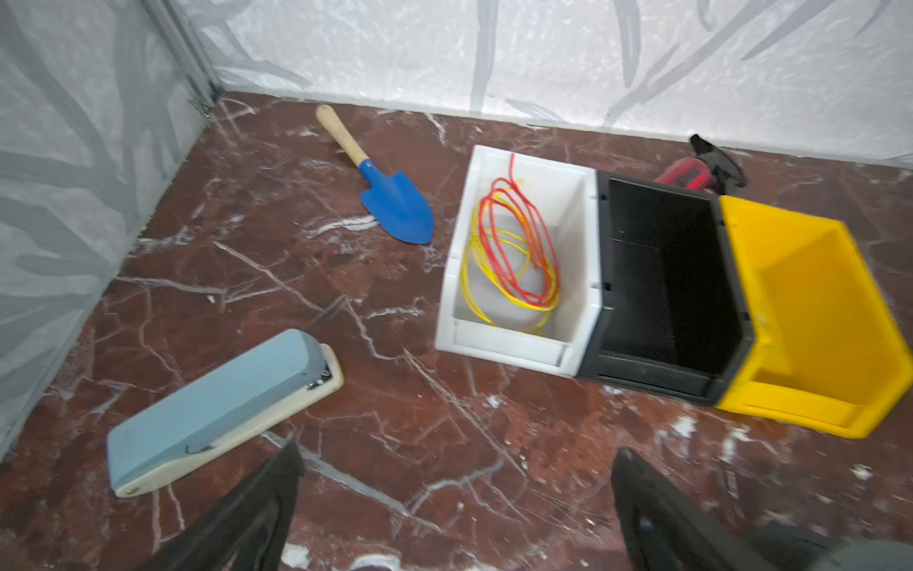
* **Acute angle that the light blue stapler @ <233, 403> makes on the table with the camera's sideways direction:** 31 deg
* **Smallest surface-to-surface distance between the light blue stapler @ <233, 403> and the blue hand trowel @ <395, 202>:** 13.3cm
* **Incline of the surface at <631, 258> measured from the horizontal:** 1 deg
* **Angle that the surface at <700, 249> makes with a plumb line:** 2 deg
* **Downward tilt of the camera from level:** 62 deg
